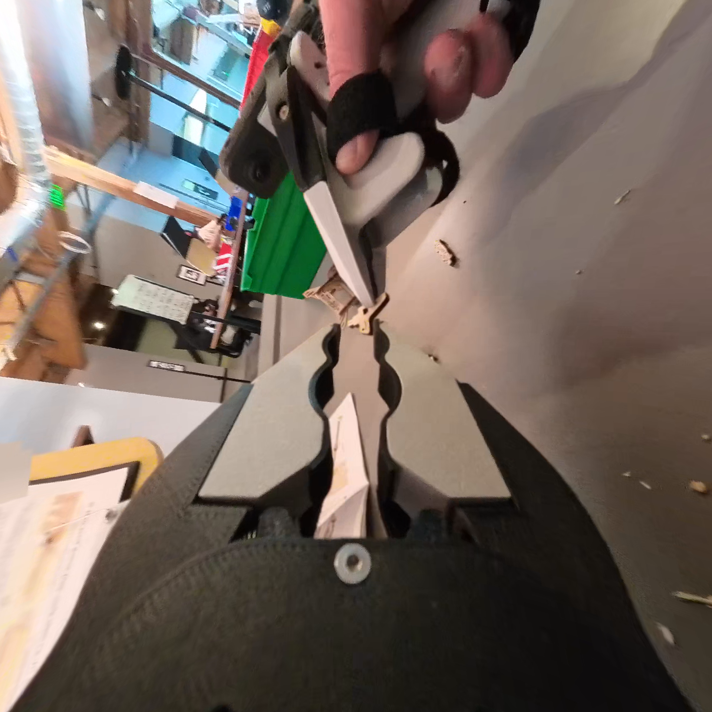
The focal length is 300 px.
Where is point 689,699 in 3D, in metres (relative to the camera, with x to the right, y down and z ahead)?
(0.096, 0.099, 0.086)

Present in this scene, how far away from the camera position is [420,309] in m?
0.23

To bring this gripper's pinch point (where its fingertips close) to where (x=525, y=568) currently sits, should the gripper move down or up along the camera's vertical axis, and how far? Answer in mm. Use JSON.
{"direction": "down", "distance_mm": 52}

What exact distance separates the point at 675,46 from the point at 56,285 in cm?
677.8

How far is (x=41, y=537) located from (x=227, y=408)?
0.34 m

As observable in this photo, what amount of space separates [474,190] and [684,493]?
7.62 inches

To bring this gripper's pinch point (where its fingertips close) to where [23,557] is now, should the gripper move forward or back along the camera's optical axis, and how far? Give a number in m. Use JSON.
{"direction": "forward", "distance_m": 0.114}

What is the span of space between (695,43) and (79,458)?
1.688ft

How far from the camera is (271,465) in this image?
6.9 centimetres

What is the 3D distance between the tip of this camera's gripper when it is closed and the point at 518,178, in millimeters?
132

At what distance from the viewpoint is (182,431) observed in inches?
169.44

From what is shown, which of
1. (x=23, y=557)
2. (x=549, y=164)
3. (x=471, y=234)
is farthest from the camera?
(x=23, y=557)

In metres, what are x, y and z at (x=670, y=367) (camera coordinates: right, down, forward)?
(0.109, 0.004, 0.103)

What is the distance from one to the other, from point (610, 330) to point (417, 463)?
4.25 inches

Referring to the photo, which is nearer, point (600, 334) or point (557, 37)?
point (600, 334)

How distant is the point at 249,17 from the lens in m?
2.30

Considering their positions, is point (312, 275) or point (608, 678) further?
point (312, 275)

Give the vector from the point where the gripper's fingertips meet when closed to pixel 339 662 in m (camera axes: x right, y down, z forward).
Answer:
(-0.002, 0.056, -0.112)

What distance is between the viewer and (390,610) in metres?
0.04

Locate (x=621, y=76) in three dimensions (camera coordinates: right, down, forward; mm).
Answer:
(121, -128, 137)

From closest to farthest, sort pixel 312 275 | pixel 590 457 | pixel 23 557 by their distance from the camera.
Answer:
pixel 590 457 → pixel 23 557 → pixel 312 275

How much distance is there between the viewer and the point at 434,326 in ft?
0.70

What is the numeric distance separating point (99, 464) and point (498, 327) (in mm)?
382

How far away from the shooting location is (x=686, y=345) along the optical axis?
0.331 ft

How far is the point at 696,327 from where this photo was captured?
0.327 feet

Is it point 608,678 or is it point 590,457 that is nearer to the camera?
point 608,678

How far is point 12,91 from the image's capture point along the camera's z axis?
260.2 centimetres
